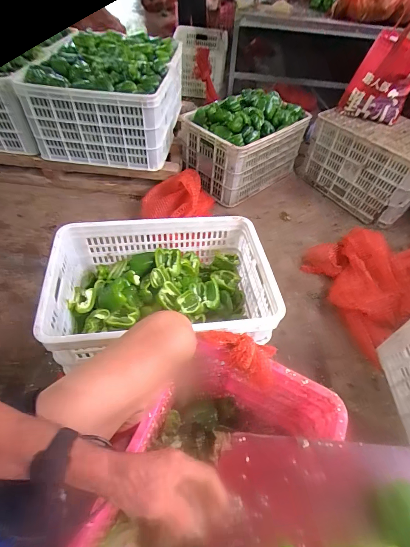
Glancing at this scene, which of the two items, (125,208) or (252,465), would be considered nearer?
(252,465)

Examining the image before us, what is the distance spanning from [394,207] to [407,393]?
0.810 metres

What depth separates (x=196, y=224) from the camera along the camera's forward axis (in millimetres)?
852

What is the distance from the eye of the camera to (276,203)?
137.8 centimetres

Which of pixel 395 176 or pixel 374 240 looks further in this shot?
pixel 395 176

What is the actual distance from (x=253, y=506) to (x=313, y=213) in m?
1.184

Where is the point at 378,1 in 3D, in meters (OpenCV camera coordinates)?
(0.878, -1.372, 1.513)

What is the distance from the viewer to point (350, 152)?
1297 millimetres

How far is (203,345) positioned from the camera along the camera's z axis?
2.080ft

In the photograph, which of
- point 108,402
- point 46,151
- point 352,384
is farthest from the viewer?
point 46,151

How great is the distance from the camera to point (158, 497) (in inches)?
12.59

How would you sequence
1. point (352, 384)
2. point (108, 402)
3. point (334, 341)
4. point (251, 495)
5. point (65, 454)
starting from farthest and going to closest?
point (334, 341), point (352, 384), point (251, 495), point (108, 402), point (65, 454)

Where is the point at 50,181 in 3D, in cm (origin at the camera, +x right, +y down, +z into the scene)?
(-63.2, -37.4, 122.3)

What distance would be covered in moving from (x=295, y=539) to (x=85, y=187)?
1.270 meters

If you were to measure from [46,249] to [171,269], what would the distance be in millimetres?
541

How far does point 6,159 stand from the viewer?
3.816 feet

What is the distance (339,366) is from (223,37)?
2481 millimetres

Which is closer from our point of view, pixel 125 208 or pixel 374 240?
pixel 374 240

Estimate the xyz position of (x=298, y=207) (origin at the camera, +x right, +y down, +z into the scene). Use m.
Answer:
(0.429, -0.302, 1.377)

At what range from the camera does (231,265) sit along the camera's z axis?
917mm

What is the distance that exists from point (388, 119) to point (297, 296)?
92.7 cm

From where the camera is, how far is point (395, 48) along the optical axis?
3.779 ft

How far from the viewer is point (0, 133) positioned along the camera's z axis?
1.081 m
